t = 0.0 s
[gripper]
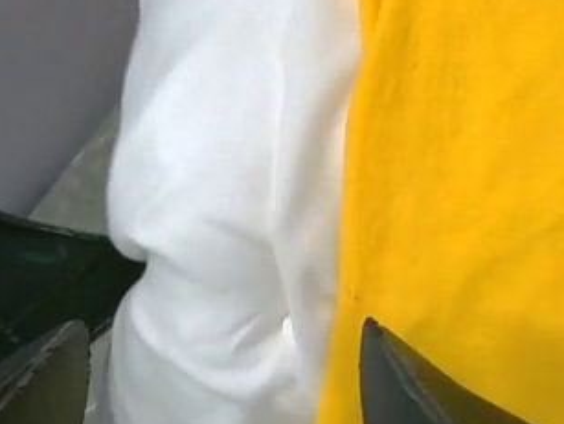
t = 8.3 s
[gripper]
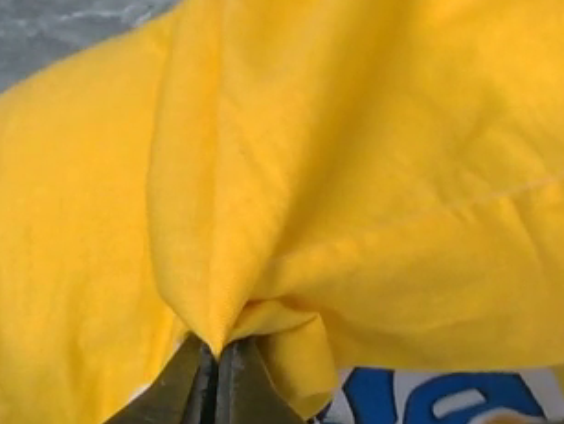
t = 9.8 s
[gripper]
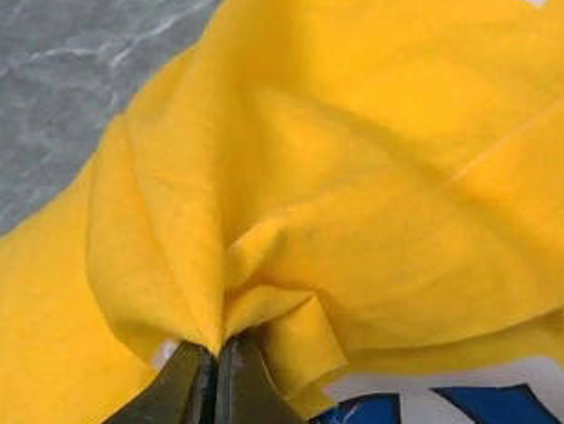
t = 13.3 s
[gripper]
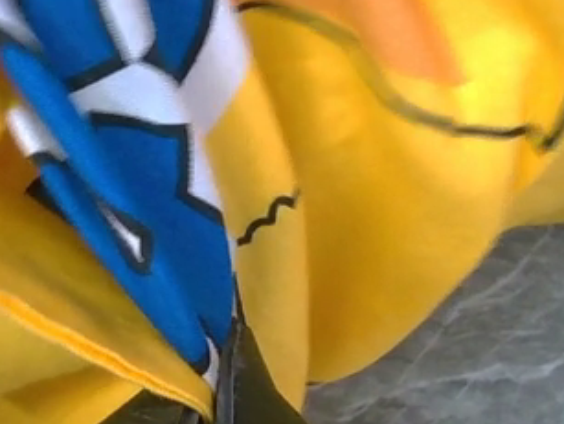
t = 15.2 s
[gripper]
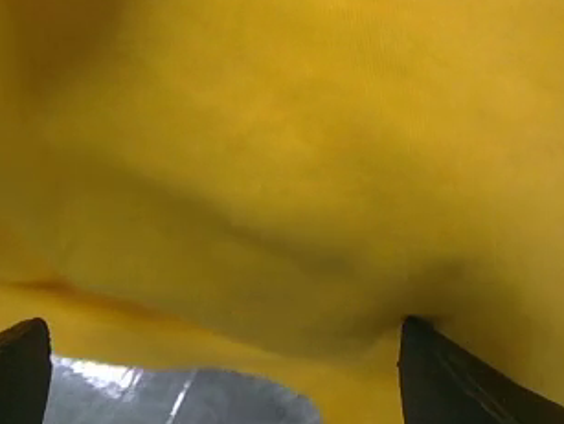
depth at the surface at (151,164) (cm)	14.6
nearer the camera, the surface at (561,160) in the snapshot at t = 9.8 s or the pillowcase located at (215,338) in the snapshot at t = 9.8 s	pillowcase located at (215,338) in the snapshot at t = 9.8 s
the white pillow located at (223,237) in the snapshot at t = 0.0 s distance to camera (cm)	21.9
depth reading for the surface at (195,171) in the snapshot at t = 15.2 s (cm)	14.5
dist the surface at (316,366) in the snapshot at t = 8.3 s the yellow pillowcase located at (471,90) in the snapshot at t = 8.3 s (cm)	6.9
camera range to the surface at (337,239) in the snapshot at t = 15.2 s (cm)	14.4
